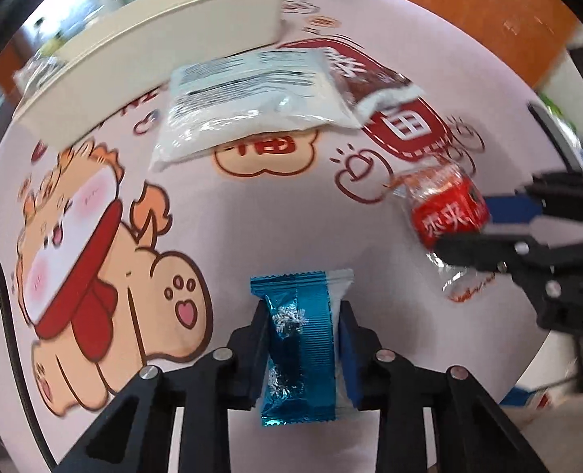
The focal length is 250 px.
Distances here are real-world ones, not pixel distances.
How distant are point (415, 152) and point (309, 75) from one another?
0.099 meters

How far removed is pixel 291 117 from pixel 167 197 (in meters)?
0.097

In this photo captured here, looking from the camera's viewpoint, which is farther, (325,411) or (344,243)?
(344,243)

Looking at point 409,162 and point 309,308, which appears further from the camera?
point 409,162

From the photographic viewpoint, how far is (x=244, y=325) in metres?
0.126

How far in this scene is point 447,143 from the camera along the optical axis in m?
0.174

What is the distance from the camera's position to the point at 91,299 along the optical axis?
0.418 ft

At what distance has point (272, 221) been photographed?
5.76 inches

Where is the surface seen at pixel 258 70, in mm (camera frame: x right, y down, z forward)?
(-25, -125, 156)

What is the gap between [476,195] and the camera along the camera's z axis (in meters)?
0.107

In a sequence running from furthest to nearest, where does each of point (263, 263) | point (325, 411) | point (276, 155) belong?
1. point (276, 155)
2. point (263, 263)
3. point (325, 411)

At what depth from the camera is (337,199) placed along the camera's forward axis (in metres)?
0.152

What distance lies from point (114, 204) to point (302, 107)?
0.498 ft

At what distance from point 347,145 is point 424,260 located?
0.095 meters

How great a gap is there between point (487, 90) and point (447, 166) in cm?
27.3

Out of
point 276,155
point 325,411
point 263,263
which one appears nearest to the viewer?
point 325,411

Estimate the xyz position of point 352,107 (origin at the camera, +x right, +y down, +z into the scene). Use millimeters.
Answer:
(44, -96, 163)

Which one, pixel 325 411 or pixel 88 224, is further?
pixel 88 224

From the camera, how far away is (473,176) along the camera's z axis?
162 mm

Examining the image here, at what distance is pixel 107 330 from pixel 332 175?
0.181 metres

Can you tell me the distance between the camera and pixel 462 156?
170 mm

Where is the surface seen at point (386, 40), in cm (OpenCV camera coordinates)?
(12.6, -27.1, 24.4)

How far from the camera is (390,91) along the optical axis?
16.7cm
